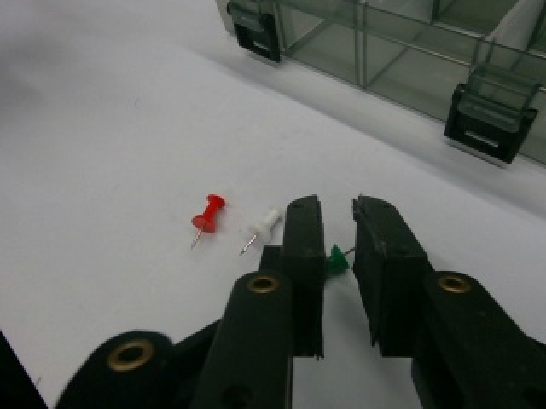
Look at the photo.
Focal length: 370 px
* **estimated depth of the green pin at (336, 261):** 123 mm
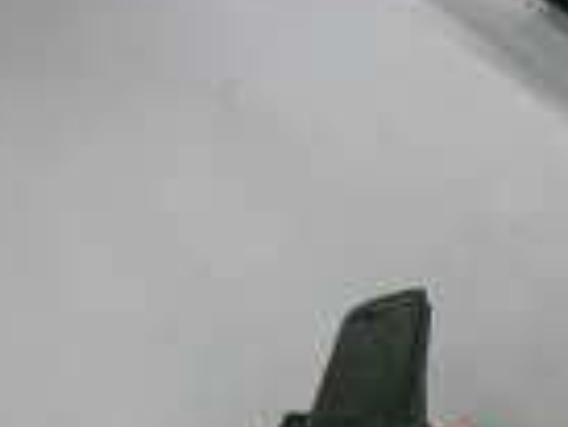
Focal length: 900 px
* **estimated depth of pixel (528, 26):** 178 mm
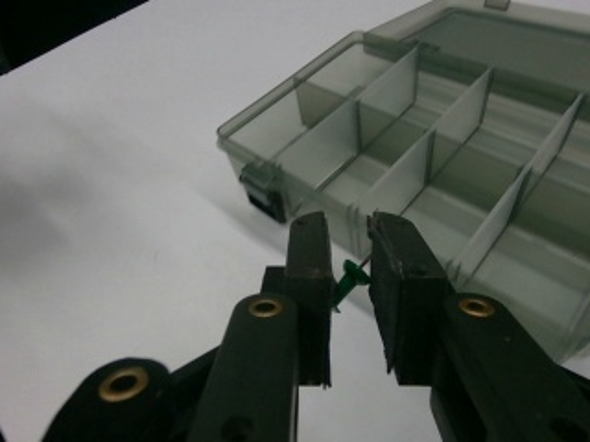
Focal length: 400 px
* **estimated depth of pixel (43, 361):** 204 mm
